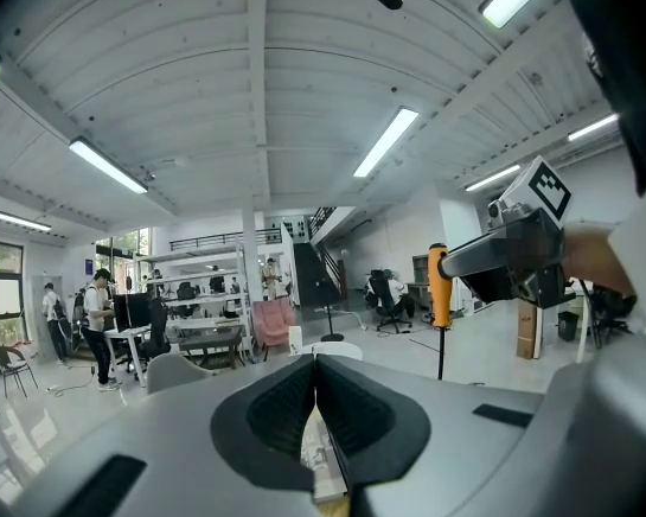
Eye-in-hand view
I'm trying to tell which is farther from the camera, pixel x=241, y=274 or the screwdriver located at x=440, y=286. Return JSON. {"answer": "pixel x=241, y=274"}
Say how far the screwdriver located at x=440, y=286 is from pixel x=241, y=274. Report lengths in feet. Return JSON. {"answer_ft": 9.3}
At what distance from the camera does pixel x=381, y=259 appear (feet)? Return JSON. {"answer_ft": 17.6}
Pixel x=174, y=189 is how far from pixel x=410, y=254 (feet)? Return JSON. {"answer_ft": 16.7}
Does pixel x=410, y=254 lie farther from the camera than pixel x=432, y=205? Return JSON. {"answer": true}
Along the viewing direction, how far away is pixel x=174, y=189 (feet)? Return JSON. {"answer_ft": 7.7}
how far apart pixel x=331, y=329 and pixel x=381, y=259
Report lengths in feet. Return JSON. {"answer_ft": 10.1}
